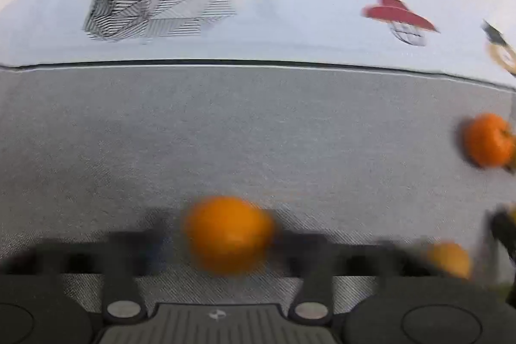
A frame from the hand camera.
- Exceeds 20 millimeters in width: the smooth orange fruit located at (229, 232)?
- yes
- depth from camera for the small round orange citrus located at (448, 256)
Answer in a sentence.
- Looking through the camera, the small round orange citrus located at (448, 256) is about 13 centimeters away.
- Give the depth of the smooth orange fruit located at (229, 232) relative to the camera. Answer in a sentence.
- From the viewpoint of this photo, the smooth orange fruit located at (229, 232) is 12 centimeters away.
